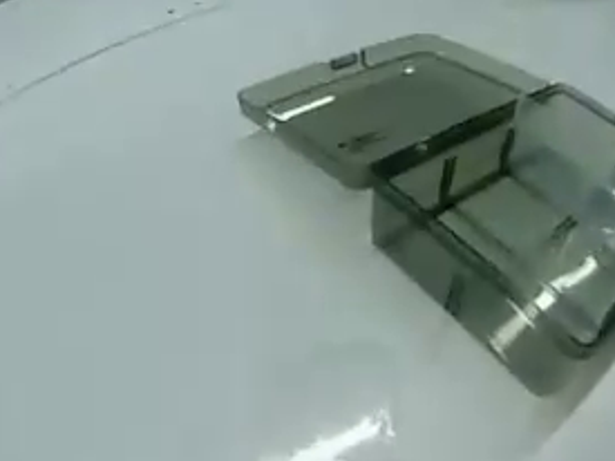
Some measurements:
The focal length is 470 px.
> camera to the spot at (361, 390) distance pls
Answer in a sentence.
The camera is separated from the spot at (361, 390) by 6.9 in.
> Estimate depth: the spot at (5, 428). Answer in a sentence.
The camera is separated from the spot at (5, 428) by 6.7 in.
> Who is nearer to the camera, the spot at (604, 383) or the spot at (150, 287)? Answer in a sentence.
Between the spot at (604, 383) and the spot at (150, 287), the lens is nearest to the spot at (604, 383).
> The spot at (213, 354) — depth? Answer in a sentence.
The spot at (213, 354) is at a depth of 7.5 in.
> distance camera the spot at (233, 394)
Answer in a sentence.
The picture puts the spot at (233, 394) at a depth of 7.0 in.
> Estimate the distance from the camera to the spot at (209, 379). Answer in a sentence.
The spot at (209, 379) has a depth from the camera of 7.2 in.
